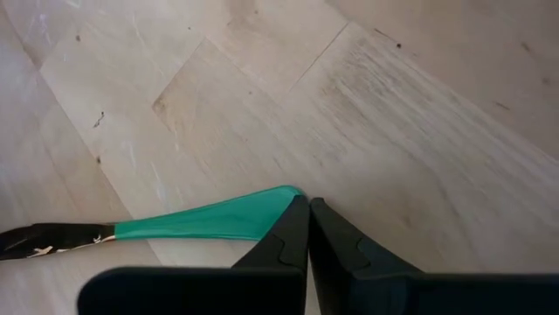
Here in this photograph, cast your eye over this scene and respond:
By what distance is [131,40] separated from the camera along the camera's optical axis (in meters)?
0.14

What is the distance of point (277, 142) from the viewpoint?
0.366 ft

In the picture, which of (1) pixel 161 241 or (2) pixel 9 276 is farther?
(2) pixel 9 276

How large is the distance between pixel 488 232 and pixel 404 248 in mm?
25

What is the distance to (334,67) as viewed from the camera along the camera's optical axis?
0.348 feet

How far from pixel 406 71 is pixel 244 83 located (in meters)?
0.06

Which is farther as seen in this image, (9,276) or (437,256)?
(9,276)

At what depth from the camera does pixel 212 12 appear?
12.7 cm

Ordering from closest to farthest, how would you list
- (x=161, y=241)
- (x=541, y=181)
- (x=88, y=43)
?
1. (x=541, y=181)
2. (x=161, y=241)
3. (x=88, y=43)

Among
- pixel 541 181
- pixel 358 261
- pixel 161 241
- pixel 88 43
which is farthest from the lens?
pixel 88 43

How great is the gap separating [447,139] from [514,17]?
0.04m

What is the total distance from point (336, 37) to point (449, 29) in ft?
0.12

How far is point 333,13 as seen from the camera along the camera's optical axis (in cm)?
10.8

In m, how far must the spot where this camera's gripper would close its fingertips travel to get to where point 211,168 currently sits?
0.04

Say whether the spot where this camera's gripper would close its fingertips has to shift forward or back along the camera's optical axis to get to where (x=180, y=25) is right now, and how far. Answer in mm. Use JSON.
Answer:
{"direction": "forward", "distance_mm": 23}

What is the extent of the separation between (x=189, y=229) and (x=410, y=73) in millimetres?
106

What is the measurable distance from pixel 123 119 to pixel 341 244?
0.12m

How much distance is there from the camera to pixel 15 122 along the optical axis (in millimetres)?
169

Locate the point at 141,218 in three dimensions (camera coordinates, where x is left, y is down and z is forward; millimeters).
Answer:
(66, 27, 132)

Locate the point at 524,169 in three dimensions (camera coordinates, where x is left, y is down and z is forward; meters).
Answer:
(-0.074, 0.003, 0.084)

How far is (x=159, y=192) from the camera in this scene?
0.13 metres

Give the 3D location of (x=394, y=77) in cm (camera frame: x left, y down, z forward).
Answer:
(-4.0, -2.9, 9.9)

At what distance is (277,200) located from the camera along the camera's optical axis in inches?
4.28

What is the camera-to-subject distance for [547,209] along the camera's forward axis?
82 millimetres

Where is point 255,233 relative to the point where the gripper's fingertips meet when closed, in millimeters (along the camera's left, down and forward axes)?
(21, 10, 1)

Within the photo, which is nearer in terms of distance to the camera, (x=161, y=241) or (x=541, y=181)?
(x=541, y=181)

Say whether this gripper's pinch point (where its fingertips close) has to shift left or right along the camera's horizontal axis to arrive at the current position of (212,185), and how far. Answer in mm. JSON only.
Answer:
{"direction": "left", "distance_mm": 40}
